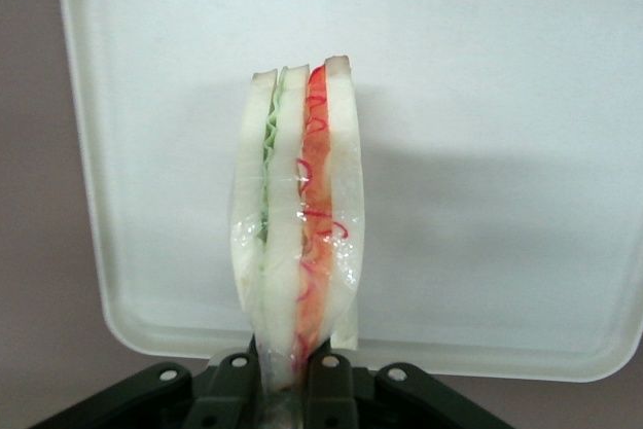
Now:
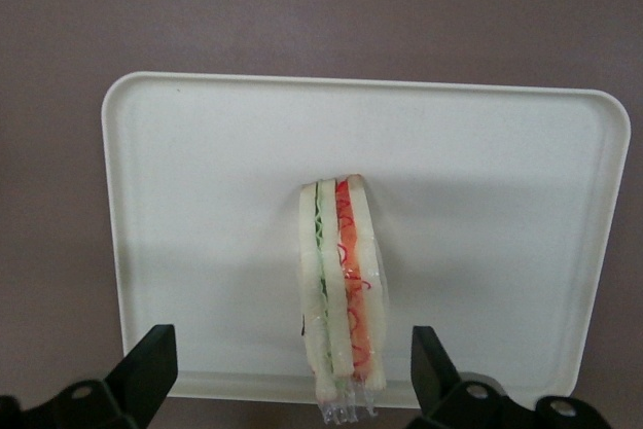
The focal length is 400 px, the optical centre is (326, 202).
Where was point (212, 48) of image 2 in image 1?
out of view
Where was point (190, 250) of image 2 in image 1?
[180, 183]
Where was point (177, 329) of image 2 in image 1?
[166, 279]
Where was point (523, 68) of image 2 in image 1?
out of view
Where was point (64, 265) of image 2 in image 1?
[28, 200]
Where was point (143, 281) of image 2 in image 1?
[124, 220]
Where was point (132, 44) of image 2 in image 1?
out of view
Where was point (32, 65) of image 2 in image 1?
out of view
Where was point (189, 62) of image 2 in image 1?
out of view
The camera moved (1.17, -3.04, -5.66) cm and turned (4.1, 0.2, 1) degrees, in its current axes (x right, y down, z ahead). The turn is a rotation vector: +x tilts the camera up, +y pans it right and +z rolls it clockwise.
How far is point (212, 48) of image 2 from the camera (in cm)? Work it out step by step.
Match in image 1: out of view, so can't triangulate
Depth ≈ 28.4 cm
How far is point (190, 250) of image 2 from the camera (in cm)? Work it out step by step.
Match in image 1: (180, 183)
Lens distortion: small
With the camera's turn undone = (180, 183) rotated by (-4.1, -0.2, -1) degrees = (178, 214)
Disparity in y = 214 - 250 = -36 px
Pixels from centre = 214 - 202 = 12 px
Depth = (focal length · move down - pixels from centre · move ahead) / disparity = (400 · (-3.04) - 12 · (-5.66)) / (-36) = (-1216 - (-67.92)) / (-36) = -1148.08 / (-36) = 31.9 cm
